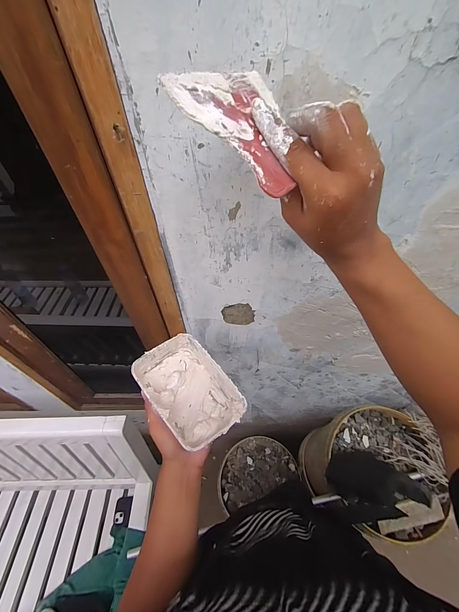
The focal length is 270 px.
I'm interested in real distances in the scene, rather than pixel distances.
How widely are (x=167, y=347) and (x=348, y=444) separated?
619 millimetres

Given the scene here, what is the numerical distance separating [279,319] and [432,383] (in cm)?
31.9

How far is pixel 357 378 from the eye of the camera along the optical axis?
0.79 m

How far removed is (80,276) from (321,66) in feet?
5.38

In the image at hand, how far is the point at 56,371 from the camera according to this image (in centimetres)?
76.4

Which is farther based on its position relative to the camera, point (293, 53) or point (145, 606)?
point (145, 606)

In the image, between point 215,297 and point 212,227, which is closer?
point 212,227

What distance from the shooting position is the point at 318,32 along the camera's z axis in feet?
0.77

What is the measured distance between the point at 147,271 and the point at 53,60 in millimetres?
271

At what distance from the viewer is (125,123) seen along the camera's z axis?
286mm

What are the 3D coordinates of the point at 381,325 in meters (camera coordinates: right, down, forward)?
(0.154, 0.020, 0.271)

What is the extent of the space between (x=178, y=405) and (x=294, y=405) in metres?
0.67

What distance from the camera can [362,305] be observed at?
0.27 m

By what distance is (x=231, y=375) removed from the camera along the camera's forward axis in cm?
76.6

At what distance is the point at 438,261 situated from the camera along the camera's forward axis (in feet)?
1.45

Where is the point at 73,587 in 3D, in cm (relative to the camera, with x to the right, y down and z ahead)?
(-47.7, 86.0, 81.3)

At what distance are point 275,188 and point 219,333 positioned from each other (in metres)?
0.45

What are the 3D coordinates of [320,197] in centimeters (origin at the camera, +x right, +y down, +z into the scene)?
(6.8, -8.1, 19.8)

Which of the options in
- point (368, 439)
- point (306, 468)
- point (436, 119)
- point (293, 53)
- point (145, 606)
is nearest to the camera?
point (293, 53)

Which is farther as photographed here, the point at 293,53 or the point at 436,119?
the point at 436,119

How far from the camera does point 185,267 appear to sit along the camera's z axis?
44.7 cm

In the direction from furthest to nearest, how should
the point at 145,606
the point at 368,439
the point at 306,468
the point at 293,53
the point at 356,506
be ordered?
the point at 306,468, the point at 368,439, the point at 356,506, the point at 145,606, the point at 293,53

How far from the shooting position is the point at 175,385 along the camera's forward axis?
435 mm
